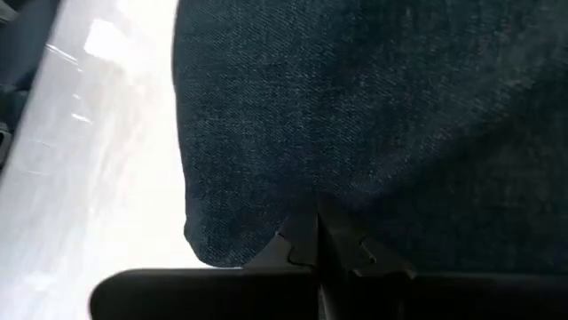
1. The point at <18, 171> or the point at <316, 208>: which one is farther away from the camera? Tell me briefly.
It would be the point at <18, 171>.
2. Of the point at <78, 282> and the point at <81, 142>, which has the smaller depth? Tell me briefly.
The point at <78, 282> is closer to the camera.
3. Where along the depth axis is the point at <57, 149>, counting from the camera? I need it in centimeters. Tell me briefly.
Its depth is about 29.1 cm.
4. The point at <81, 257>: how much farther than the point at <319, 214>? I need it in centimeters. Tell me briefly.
It's 15.1 cm farther away.
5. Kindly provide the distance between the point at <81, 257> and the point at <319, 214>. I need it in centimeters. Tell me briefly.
~24.5 cm
